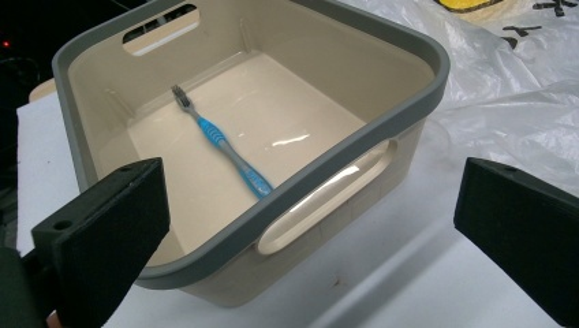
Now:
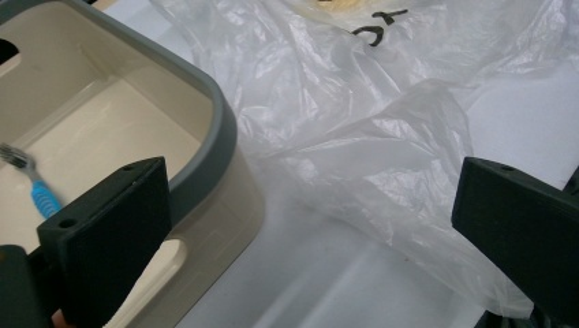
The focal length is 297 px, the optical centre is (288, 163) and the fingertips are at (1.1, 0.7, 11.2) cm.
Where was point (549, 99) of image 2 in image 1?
out of view
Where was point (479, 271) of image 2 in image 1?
out of view
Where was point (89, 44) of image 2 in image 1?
[249, 20]
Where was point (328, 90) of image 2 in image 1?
[476, 76]
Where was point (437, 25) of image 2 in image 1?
[570, 41]
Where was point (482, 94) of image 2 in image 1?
out of view
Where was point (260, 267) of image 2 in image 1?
[405, 205]
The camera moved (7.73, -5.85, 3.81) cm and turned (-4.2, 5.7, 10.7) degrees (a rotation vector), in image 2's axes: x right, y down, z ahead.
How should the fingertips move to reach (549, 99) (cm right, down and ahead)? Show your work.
Same point in image 1: out of view, so can't triangulate
Depth ≈ 17.8 cm
Right of the camera ≈ 15.9 cm
Down from the camera ≈ -3.9 cm
Offset = (right, down, depth) - fingertips = (15.9, -3.9, 17.8) - (1.1, 0.7, 11.2) = (14.8, -4.6, 6.6) cm
Would closing now pinch that exact spot? no
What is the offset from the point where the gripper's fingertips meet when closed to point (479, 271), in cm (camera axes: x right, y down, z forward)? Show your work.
Same point in image 1: out of view, so can't triangulate
Depth ≈ 13.2 cm
Right of the camera = (x - centre x) · depth / focal length = (479 - 288) · 13.2 / 297 = 8.5 cm
Down from the camera = (y - centre y) · depth / focal length = (271 - 163) · 13.2 / 297 = 4.8 cm
Offset = (right, down, depth) - fingertips = (8.5, 4.8, 13.2) - (1.1, 0.7, 11.2) = (7.4, 4.1, 2.0) cm
Would closing now pinch that exact spot? no
